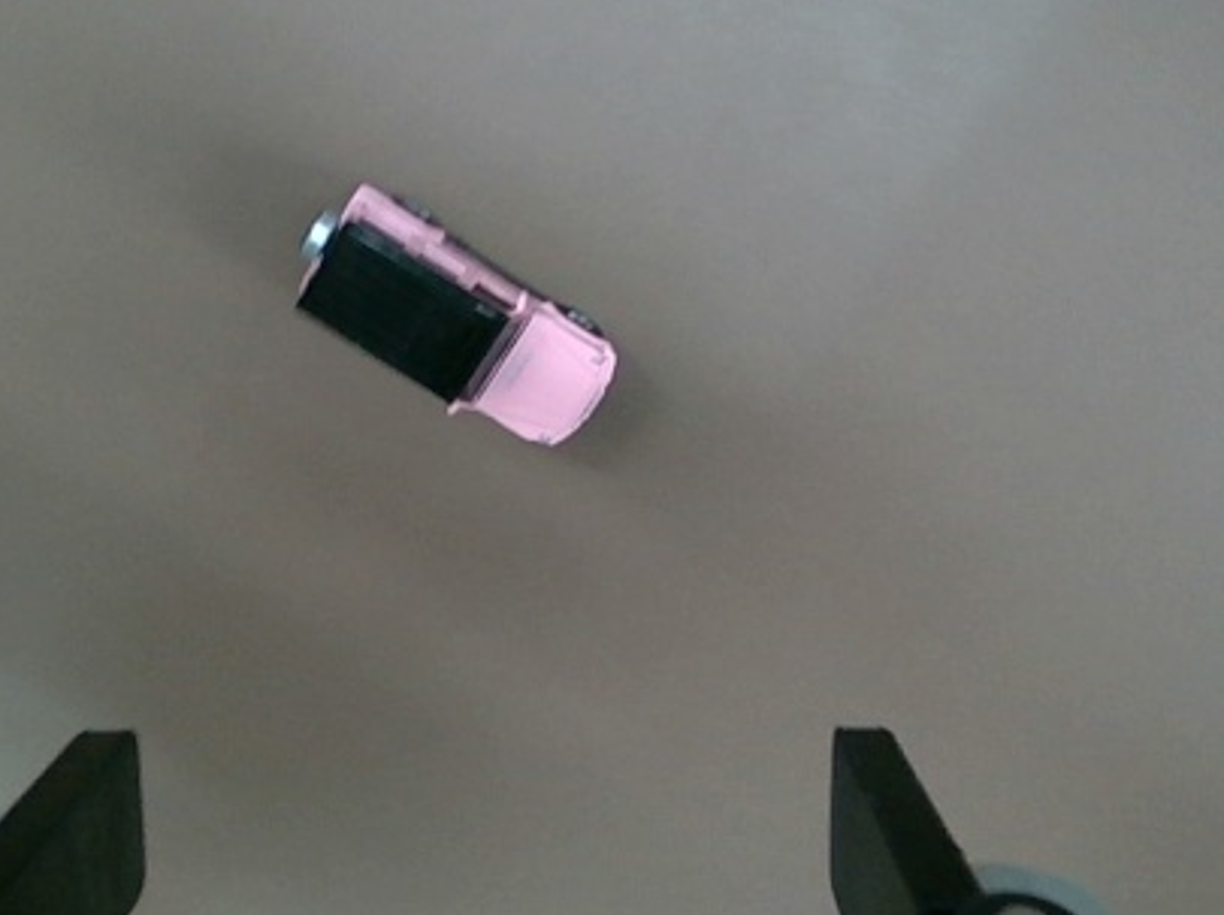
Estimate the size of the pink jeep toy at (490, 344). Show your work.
Real size ≈ 12.9 cm
Endpoints: (313, 229), (591, 411)
Apparent size = sqrt((591 - 313)^2 + (411 - 229)^2) = 332 px
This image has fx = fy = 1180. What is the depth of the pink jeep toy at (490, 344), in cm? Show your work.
Distance = focal length * real size / apparent size = 1180 * 12.9 / 332 = 45.8 cm
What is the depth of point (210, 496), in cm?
50.9
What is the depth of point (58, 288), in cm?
49.1
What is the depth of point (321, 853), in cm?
54.5
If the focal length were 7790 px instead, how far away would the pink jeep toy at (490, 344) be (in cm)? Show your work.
Distance = focal length * real size / apparent size = 7790 * 12.9 / 332 = 302.7 cm
